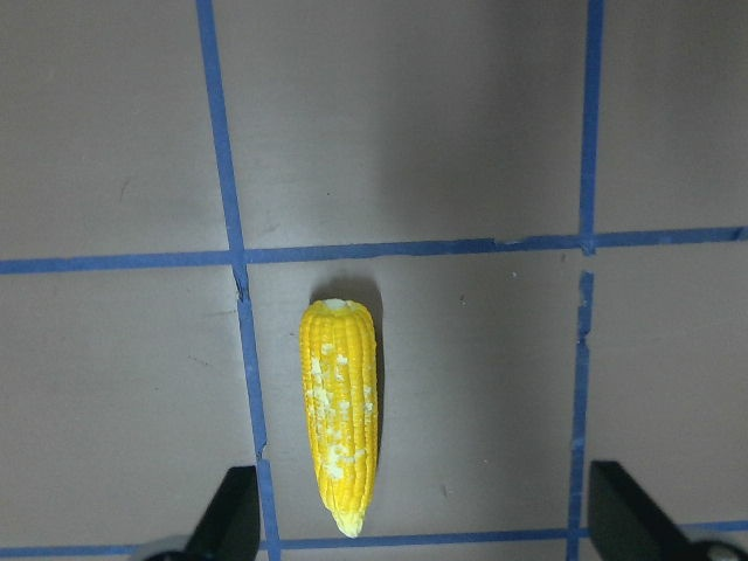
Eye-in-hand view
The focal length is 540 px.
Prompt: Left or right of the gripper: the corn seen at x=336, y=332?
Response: left

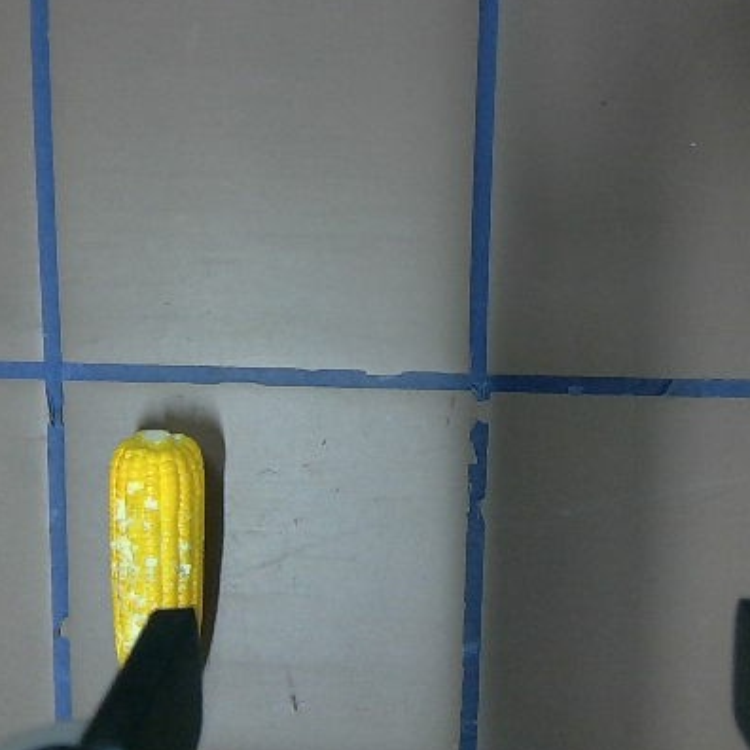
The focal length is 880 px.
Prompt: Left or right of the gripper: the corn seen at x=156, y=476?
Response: left

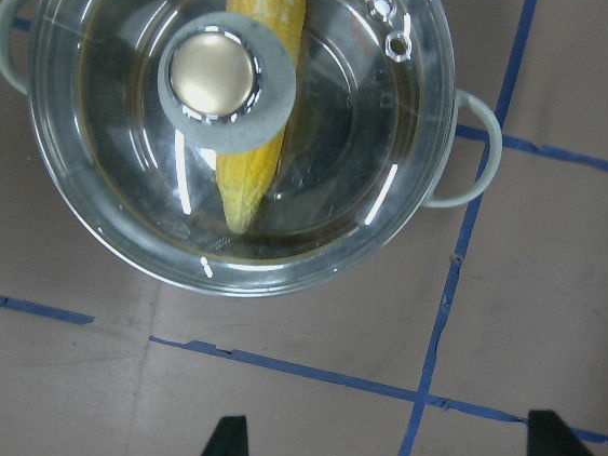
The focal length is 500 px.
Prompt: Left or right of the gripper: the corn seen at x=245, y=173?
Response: left

